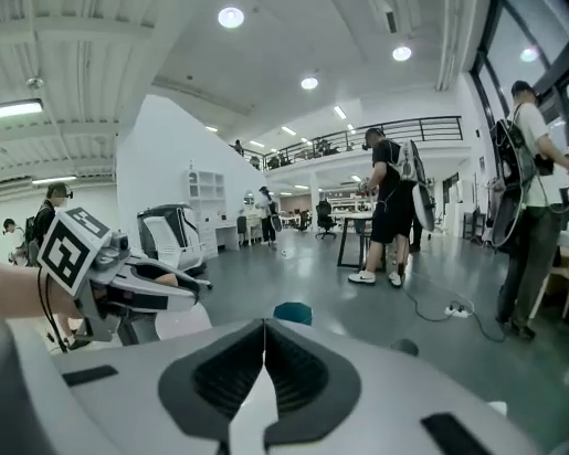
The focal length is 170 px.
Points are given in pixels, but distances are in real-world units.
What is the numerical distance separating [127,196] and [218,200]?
218.0cm

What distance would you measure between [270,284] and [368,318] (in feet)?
3.797

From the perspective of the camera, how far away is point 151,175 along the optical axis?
7.588ft

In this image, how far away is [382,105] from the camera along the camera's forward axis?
4.903 m

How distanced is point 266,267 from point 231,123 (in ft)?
26.240

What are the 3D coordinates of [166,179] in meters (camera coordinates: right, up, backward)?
(-2.185, 0.940, -2.622)

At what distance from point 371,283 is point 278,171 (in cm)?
597.4

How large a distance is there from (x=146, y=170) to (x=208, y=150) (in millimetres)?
1837

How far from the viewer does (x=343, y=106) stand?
21.165ft

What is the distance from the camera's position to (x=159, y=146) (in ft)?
8.110

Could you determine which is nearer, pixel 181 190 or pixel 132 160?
pixel 132 160

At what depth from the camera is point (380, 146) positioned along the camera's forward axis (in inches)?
60.28

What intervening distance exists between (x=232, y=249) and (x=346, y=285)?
298.8 centimetres

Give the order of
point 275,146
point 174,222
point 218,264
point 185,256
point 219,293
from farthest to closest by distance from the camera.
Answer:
point 275,146
point 218,264
point 174,222
point 219,293
point 185,256

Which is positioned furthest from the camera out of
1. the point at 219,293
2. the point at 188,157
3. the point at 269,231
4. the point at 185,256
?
the point at 269,231

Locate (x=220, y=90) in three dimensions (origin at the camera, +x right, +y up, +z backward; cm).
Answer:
(-231.6, 540.1, -518.6)

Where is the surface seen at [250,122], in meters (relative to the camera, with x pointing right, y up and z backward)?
(-1.588, 5.284, -7.479)

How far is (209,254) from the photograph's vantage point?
3.279 metres

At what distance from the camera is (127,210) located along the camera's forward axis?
1824 mm

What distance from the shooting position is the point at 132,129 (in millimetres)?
1795

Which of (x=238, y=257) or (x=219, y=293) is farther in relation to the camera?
(x=238, y=257)

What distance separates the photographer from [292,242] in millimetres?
4647

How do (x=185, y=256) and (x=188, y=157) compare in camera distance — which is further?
(x=188, y=157)
